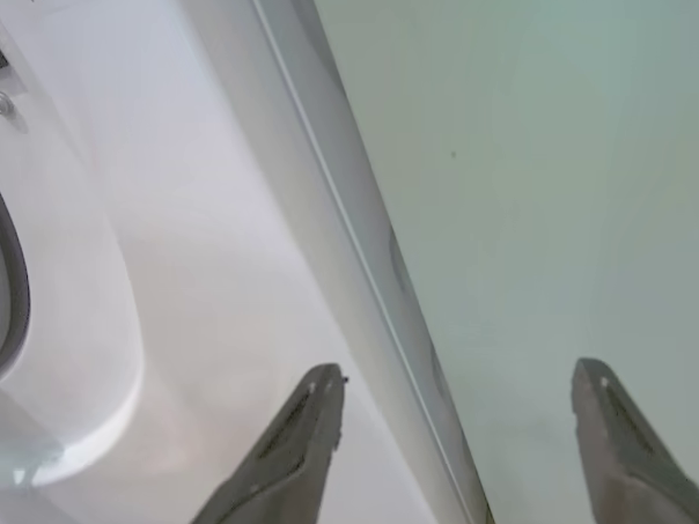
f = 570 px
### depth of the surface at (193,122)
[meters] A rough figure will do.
0.21 m

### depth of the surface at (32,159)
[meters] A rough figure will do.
0.26 m

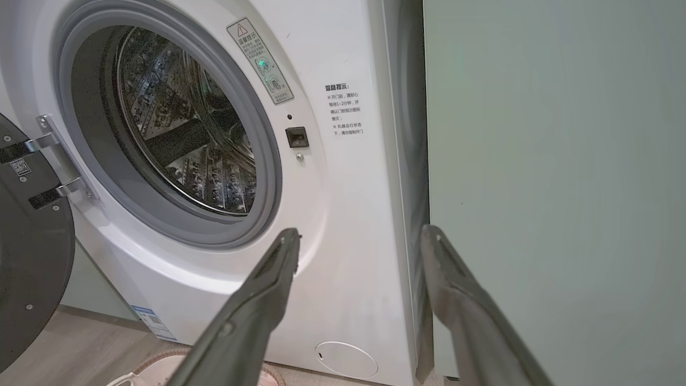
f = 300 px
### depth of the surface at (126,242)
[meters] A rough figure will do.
0.53 m

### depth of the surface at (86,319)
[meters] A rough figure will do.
0.88 m

